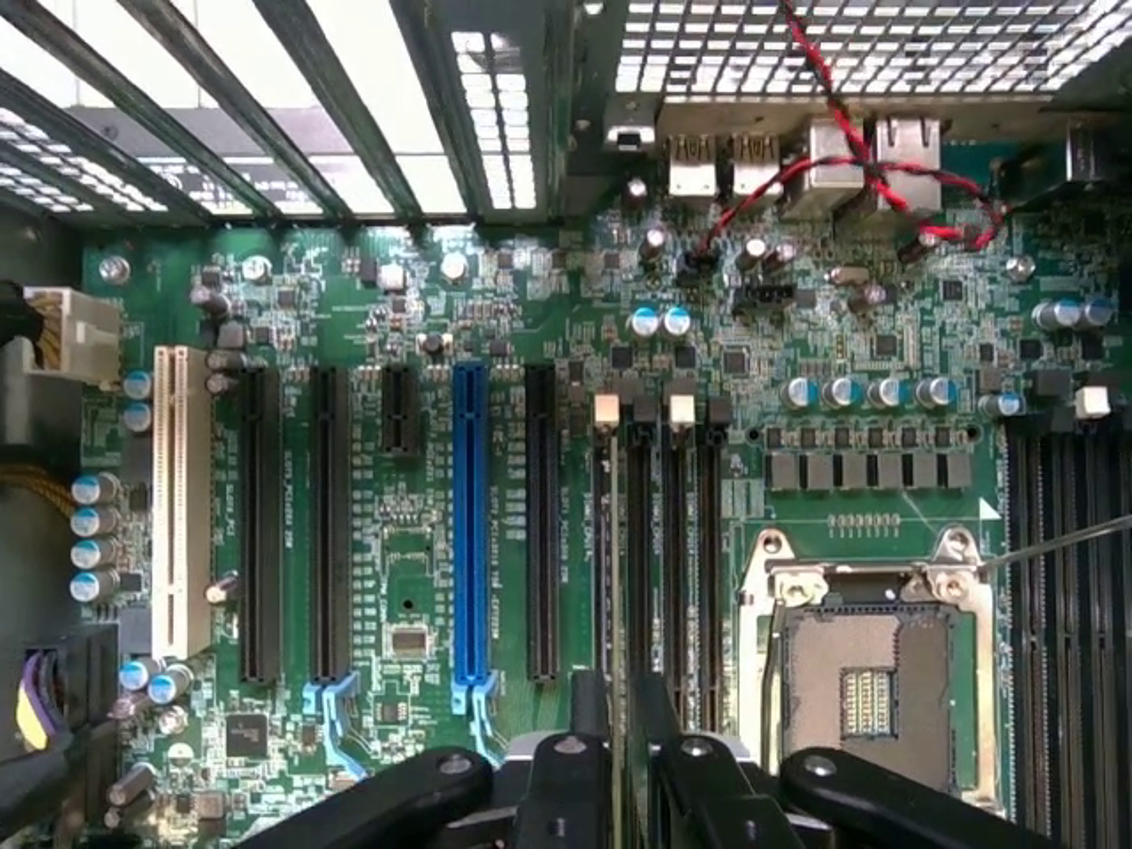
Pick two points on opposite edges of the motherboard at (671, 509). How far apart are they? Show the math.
True size ≈ 27.4 cm
Opposite edges: (78, 533), (1030, 496)
Apparent size = √((1030 - 78)² + (533 - 496)²) = 953 px
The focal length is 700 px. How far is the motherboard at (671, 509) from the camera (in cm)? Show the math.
Depth = focal length × true size / apparent size = 700 × 27.4 / 953 = 20.1 cm
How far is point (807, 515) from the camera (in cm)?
20.5
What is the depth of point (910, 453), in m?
0.20
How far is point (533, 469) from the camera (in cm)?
20.2
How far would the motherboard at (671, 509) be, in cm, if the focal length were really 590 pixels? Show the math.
Depth = focal length × true size / apparent size = 590 × 27.4 / 953 = 17.0 cm
